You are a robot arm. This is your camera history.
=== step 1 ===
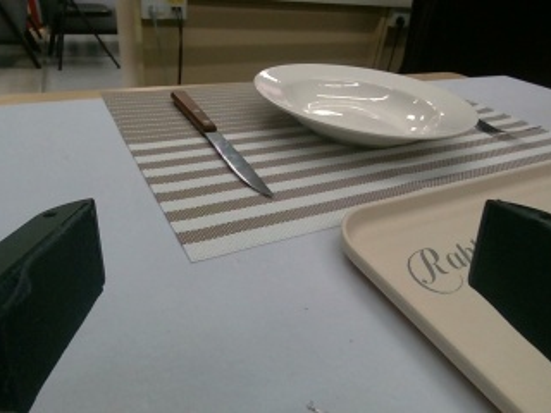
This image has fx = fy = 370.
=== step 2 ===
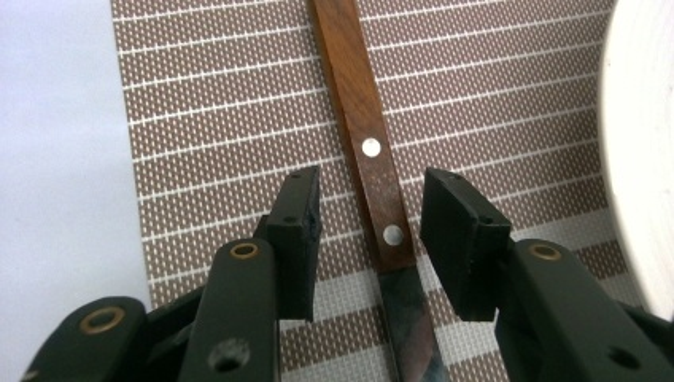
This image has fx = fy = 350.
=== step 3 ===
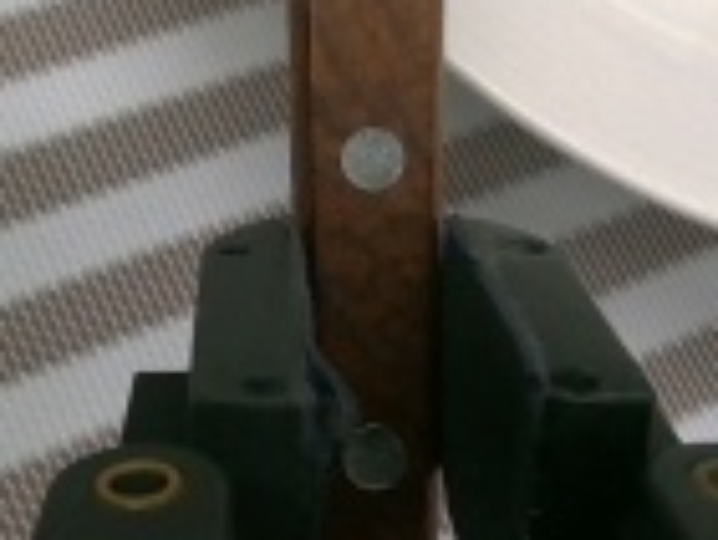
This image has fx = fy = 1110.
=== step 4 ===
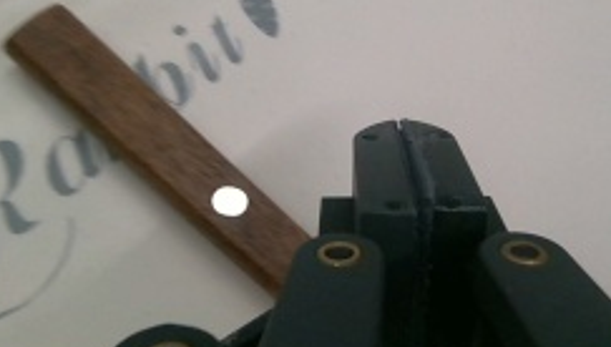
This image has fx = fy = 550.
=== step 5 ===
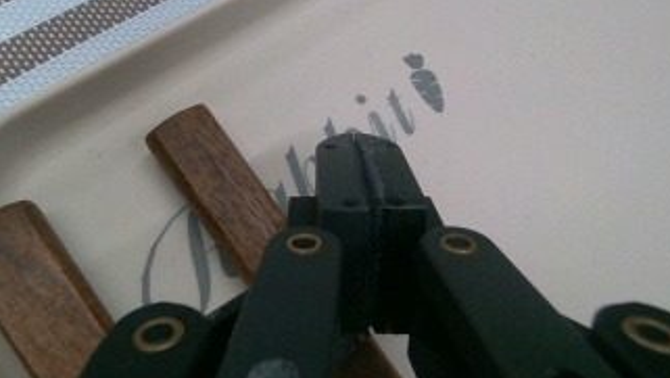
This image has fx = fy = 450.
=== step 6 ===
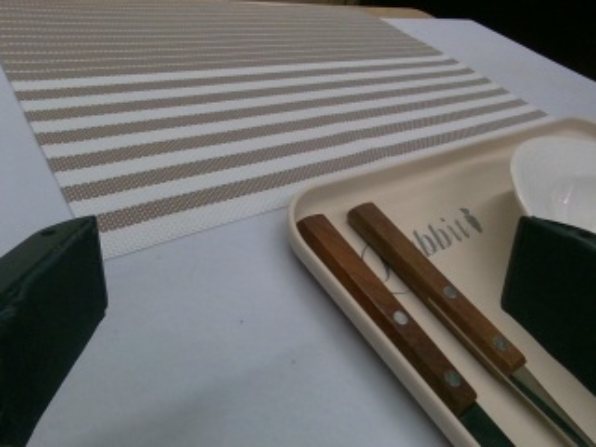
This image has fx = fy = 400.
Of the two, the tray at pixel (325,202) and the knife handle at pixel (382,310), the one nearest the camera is the knife handle.
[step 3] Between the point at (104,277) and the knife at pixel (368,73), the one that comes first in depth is the knife at pixel (368,73).
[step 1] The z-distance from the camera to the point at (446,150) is 370 mm.
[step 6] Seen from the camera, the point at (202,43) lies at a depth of 338 mm.
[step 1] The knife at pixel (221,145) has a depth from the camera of 309 mm.
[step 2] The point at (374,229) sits 103 mm from the camera.
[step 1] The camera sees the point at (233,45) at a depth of 1559 mm.
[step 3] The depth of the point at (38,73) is 171 mm.
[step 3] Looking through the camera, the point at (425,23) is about 95 mm away.
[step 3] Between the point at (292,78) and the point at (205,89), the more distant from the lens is the point at (205,89).
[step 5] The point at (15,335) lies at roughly 76 mm from the camera.
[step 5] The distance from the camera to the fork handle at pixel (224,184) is 97 mm.
